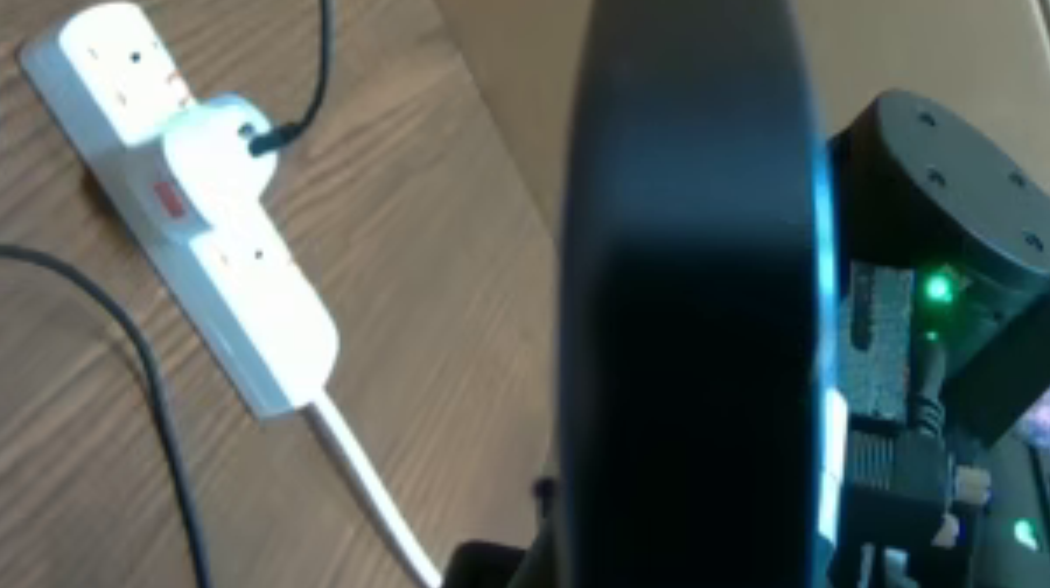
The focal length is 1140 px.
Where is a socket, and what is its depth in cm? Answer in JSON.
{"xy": [162, 141], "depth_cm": 47.3}
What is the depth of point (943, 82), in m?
0.86
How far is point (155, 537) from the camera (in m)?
0.47
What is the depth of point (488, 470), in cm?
73.2
